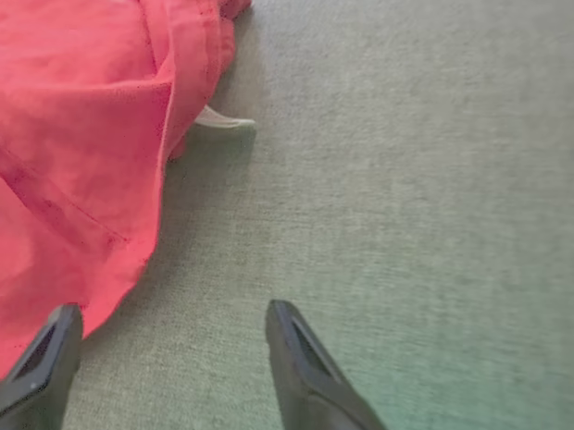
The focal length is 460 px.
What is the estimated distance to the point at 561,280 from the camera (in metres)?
0.14

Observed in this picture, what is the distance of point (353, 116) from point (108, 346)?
124mm

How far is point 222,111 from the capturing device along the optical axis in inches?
7.95

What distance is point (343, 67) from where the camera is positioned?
0.676ft

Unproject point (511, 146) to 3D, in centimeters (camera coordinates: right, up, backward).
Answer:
(7.0, 2.1, -17.2)

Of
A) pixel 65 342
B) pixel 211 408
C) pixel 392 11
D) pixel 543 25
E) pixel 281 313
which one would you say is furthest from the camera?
pixel 392 11

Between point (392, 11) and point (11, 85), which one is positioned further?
point (392, 11)

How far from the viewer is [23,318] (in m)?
0.15

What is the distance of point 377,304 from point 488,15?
5.27 inches

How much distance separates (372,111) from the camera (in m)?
0.19

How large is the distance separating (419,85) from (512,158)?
0.147 ft

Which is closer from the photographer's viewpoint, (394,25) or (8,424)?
(8,424)

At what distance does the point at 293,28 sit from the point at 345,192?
0.329 feet

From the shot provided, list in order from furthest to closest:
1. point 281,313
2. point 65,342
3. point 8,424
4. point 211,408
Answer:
point 211,408, point 281,313, point 65,342, point 8,424

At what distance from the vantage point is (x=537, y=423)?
4.92 inches

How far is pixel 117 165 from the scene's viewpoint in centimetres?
15.5

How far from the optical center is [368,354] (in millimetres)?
138

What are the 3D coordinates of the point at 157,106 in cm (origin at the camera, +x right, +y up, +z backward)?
(-4.3, 3.6, -15.3)

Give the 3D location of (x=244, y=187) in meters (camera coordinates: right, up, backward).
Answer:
(-0.016, 0.011, -0.177)

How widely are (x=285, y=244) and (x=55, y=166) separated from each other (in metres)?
0.09

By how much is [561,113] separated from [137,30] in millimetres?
147

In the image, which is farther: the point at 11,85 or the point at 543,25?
the point at 543,25

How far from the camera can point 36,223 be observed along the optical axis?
0.15 m
